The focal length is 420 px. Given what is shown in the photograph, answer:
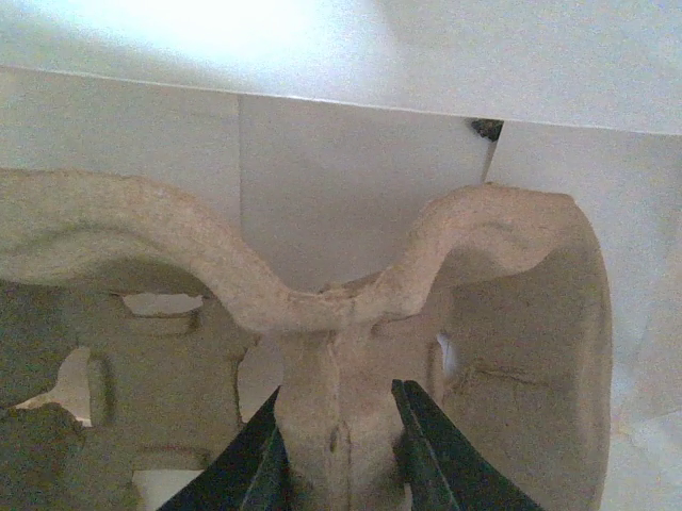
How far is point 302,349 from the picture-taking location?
7.2cm

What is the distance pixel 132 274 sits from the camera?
8.6 centimetres

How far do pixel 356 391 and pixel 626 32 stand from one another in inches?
5.47

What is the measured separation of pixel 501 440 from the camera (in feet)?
0.418

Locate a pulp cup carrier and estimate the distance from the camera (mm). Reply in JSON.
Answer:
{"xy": [341, 308], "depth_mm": 67}

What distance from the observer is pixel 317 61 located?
0.122 m

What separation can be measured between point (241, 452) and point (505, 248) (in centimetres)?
6.9

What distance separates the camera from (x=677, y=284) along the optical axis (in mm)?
149

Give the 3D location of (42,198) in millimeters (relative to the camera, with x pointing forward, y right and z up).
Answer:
(63, -45, 9)

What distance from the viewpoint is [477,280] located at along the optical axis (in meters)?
0.113

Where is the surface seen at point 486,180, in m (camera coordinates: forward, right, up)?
(0.135, 0.048, 0.025)

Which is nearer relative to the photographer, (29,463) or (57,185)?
(57,185)

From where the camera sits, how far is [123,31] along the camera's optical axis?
11.6 cm

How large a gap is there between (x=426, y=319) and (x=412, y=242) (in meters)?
0.059

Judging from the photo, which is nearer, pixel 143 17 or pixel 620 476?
pixel 143 17

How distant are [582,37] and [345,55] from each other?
2.91 inches

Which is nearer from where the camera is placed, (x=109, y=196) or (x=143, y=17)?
(x=109, y=196)

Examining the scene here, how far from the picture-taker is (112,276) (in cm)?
8.4
